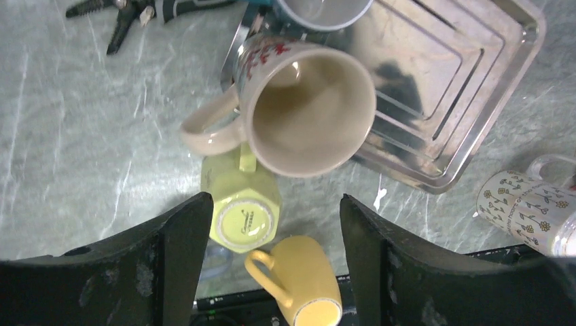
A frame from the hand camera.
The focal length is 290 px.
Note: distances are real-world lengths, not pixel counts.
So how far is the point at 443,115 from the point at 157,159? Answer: 0.360 m
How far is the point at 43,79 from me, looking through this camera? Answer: 0.277 m
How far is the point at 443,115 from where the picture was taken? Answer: 0.383 m
